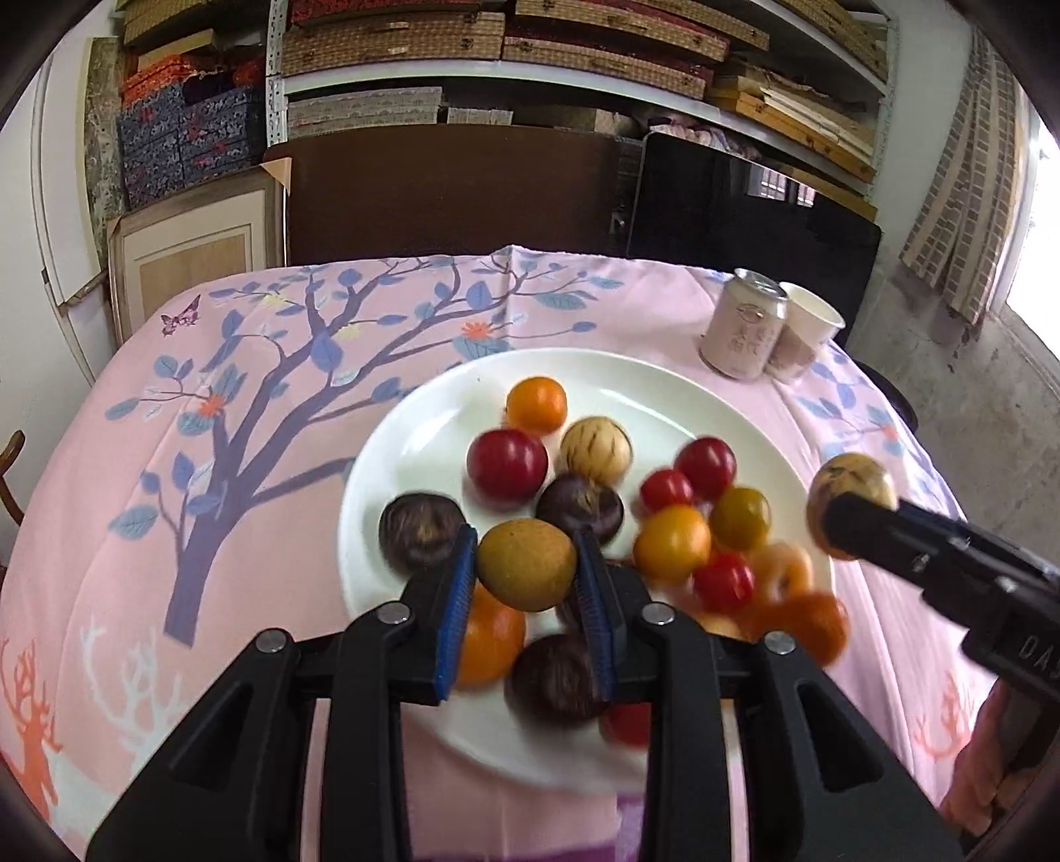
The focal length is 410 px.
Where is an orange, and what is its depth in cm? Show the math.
Location: (535, 405)
Edge pixels: (505, 406), (567, 406)
Span in pixels = 567 - 505 = 62 px
Real span ~ 3.5 cm
Depth = focal length * real span / span in pixels = 410 * 3.5 / 62 = 23.1 cm
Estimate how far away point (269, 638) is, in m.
0.065
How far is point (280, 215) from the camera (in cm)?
74.1
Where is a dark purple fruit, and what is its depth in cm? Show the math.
Location: (572, 504)
Edge pixels: (543, 491), (621, 524)
Span in pixels = sqrt((621 - 543)**2 + (524 - 491)**2) = 85 px
Real span ~ 4.1 cm
Depth = focal length * real span / span in pixels = 410 * 4.1 / 85 = 19.8 cm
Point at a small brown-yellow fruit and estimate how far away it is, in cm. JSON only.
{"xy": [528, 561], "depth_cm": 10.6}
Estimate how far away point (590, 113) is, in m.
0.796
